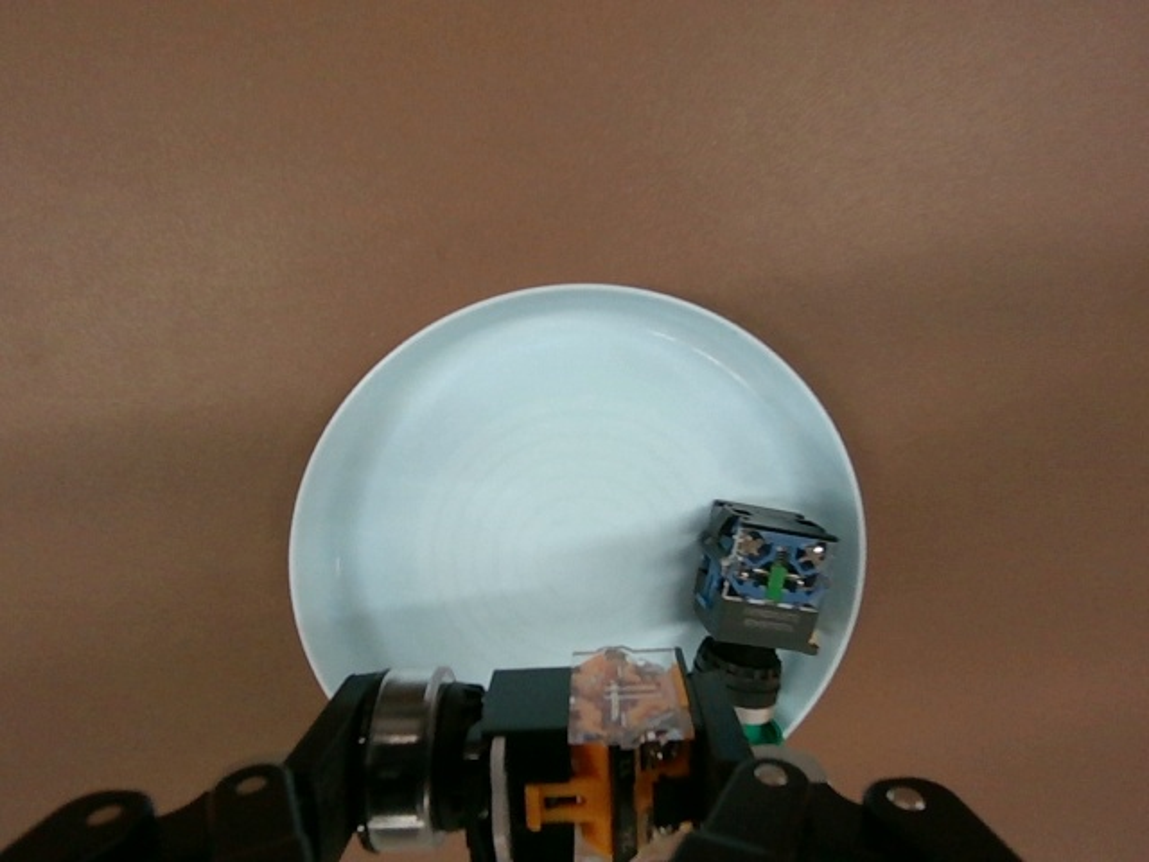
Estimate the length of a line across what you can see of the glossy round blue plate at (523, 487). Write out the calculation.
Real size ≈ 17.7 cm
Opposite edges: (303, 477), (863, 520)
Size in pixels = √((863 − 303)² + (520 − 477)²) = 562 px
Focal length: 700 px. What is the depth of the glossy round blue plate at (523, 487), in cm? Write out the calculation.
Depth = focal length × real size ÷ size in pixels = 700 × 17.7 ÷ 562 = 22.0 cm
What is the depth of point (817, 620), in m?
0.236
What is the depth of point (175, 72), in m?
0.204
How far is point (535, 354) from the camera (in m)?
0.224
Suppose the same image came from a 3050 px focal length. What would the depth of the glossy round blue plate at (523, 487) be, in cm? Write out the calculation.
Depth = focal length × real size ÷ size in pixels = 3050 × 17.7 ÷ 562 = 96.1 cm
